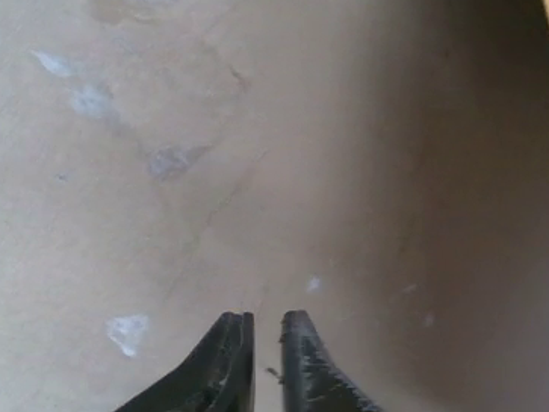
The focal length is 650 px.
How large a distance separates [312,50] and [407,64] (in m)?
0.05

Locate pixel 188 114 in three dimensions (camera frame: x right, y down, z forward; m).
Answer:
(-0.034, -0.037, 0.265)

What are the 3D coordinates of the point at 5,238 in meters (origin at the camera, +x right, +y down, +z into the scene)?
(-0.098, 0.012, 0.240)

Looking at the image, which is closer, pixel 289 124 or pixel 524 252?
pixel 289 124

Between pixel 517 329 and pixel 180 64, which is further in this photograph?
pixel 517 329

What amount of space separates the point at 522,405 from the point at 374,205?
155 millimetres

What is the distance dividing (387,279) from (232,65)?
4.92 inches

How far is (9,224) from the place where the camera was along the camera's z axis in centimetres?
24.0

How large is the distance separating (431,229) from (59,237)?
0.18m

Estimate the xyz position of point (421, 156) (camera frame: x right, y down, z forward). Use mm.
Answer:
(72, -24, 315)

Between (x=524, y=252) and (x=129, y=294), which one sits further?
(x=524, y=252)

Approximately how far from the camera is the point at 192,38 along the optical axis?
264mm

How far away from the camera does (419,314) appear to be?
0.32m

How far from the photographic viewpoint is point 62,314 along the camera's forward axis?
0.25 metres

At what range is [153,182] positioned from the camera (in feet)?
0.86

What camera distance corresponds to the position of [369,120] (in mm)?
301

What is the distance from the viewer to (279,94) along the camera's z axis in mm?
282

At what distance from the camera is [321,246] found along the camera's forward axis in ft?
0.97

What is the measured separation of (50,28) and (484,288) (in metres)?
0.24

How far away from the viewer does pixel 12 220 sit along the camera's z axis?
0.788 ft

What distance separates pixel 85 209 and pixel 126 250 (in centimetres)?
2.3
